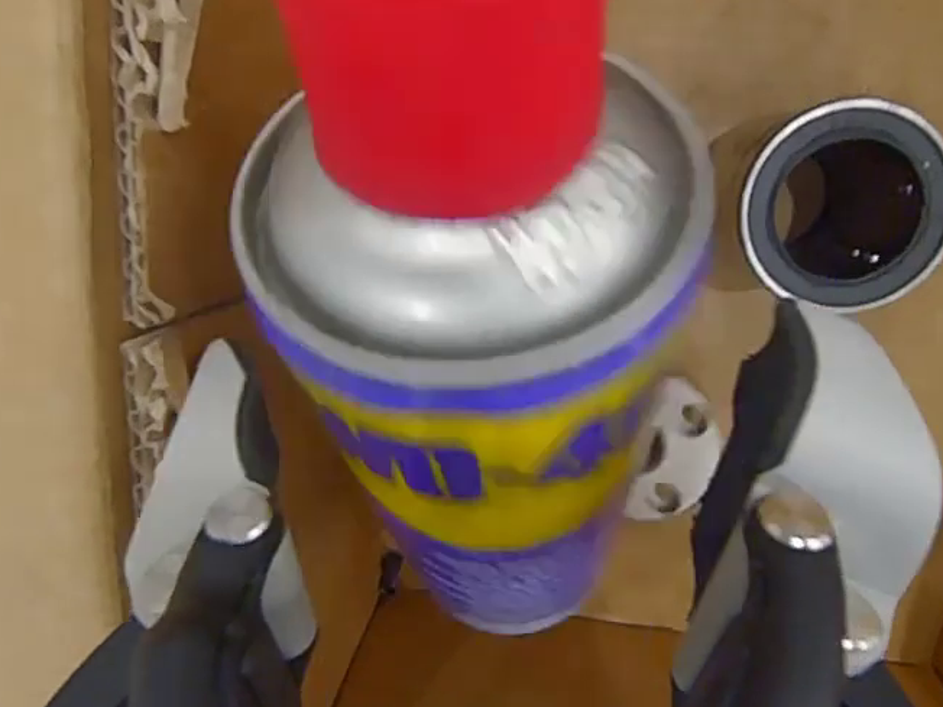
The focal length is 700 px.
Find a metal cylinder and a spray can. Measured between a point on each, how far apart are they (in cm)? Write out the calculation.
Metal cylinder: pixel (482, 365), depth: about 7.5 cm
Spray can: pixel (469, 232), depth: about 7.3 cm
Gap in the image plane: about 1.4 cm
Depth gap = 7.5 - 7.3 = 0.2 cm
Straight-line distance = sqrt(gap in the image plane^2 + depth gap^2) = sqrt(1.4^2 + 0.2^2) = 1.4 cm
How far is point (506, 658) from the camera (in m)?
0.26
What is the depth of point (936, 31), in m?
0.20
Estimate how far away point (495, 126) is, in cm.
6.4
